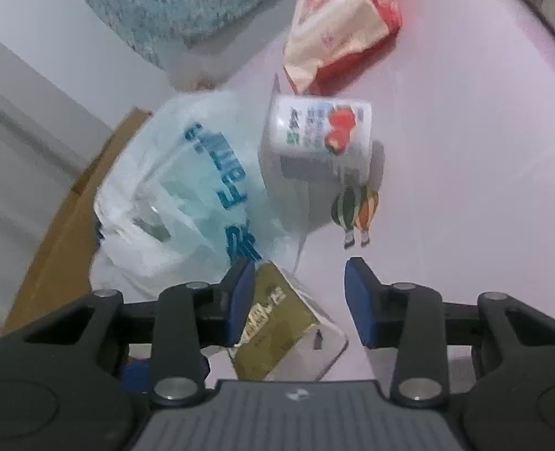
What's the z-distance of the spot at 328,322 from the camera? [millimeters] Tell me briefly. Its depth is about 192 mm.
What's the z-distance of the spot at 384,94 from the camera? [millimeters] Tell me briefly. Its depth is about 268 mm.
What's the z-distance of the spot at 37,287 from the camera? [millimeters] Tell me briefly. Its depth is about 338 mm.
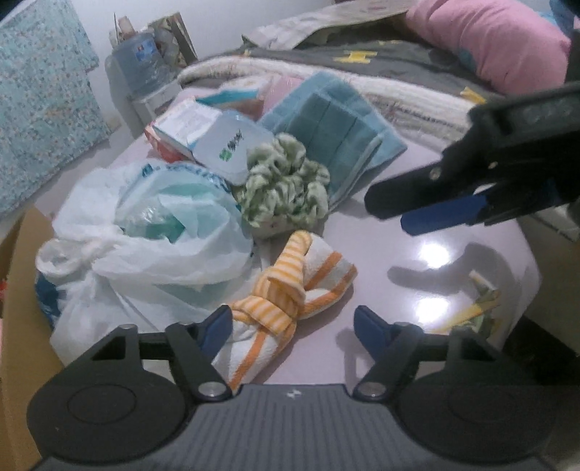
What's the z-distance of the spot at 477,73 from the camera? [millimeters] Tell me briefly. Its depth is about 296 mm.
What's the z-distance of the spot at 81,246 from the camera? [millimeters] Tell me briefly. Its depth is about 152 mm.
What's the z-distance of the spot at 295,216 from the camera? [millimeters] Tell me briefly. Its depth is about 203 mm.
